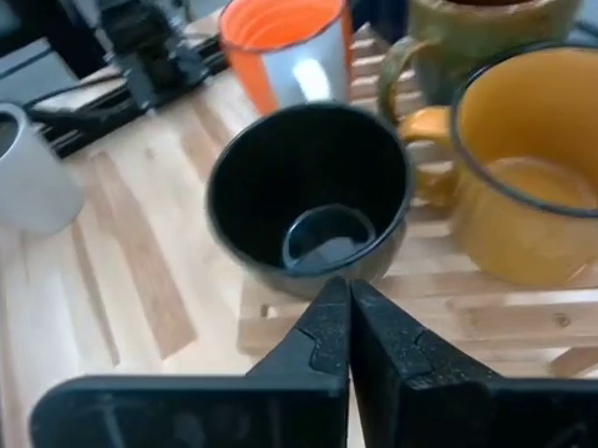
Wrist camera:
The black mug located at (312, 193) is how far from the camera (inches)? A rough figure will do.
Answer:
Estimated at 11 inches.
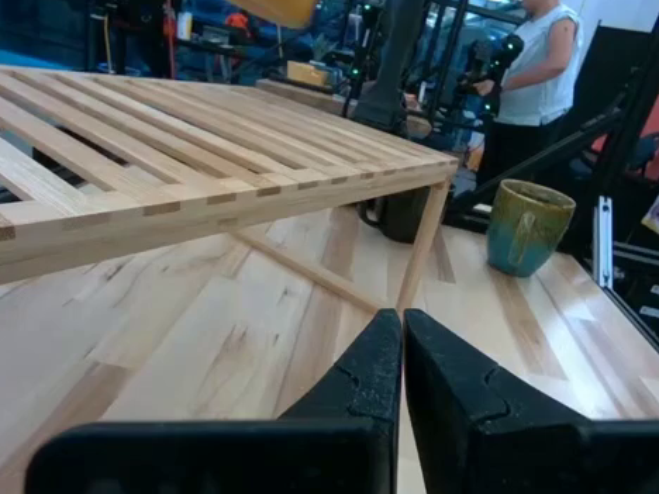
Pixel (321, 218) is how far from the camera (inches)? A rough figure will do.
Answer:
Estimated at 26 inches.
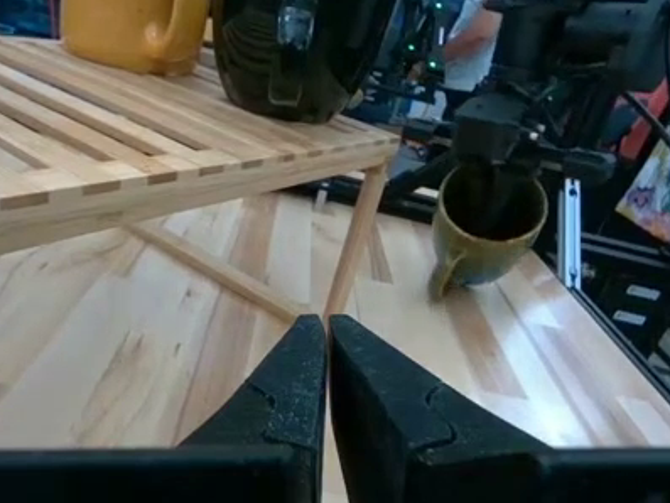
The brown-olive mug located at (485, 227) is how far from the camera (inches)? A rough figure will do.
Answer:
Estimated at 22 inches.
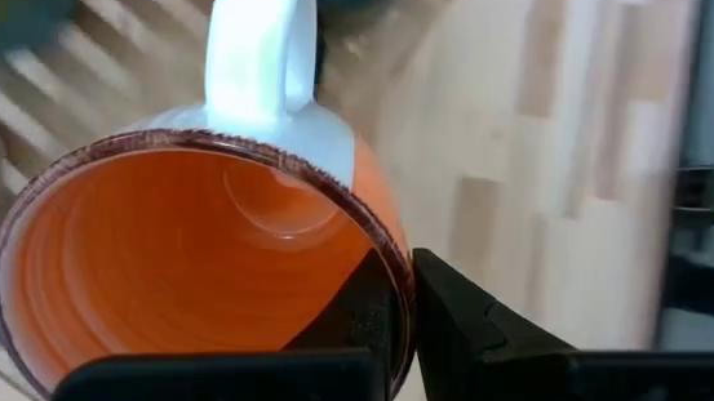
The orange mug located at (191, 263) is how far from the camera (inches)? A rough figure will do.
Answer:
Estimated at 5 inches.
